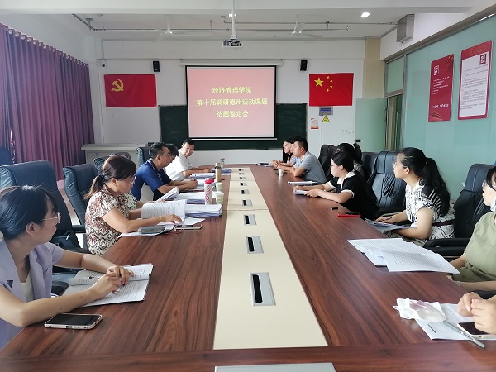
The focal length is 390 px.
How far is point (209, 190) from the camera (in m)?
3.109
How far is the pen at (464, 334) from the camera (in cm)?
122.9
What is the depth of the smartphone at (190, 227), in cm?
252.1
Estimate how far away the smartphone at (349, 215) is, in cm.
286.0
